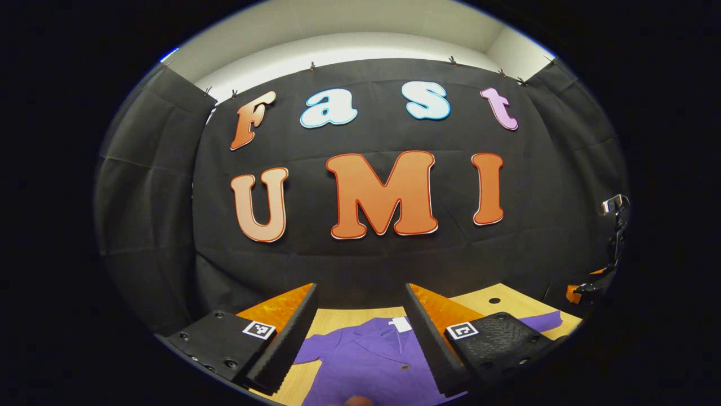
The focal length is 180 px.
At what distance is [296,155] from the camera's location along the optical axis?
0.66 m

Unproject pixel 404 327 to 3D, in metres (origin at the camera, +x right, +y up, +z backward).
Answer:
(0.164, -0.501, -0.515)

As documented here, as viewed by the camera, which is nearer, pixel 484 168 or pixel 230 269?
pixel 484 168

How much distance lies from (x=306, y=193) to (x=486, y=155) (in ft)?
2.44

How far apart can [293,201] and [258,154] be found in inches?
12.29

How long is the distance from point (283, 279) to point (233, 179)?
58.2 cm

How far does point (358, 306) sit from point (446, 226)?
52.9 centimetres

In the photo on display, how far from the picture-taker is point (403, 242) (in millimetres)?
634

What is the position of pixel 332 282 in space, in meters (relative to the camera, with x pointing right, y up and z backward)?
(-0.114, -0.343, -0.678)

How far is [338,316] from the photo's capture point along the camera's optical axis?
0.65 meters

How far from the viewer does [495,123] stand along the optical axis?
56.8 cm

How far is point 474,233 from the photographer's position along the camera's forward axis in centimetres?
59.1

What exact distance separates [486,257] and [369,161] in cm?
65.3

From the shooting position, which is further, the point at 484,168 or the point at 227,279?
the point at 227,279

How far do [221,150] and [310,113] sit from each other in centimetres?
54.1

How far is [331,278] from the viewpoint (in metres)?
0.68

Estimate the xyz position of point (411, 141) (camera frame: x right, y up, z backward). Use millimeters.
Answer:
(190, 281, -601)

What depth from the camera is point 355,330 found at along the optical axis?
21.20 inches

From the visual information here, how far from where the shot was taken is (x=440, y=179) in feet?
1.94

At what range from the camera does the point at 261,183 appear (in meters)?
0.68
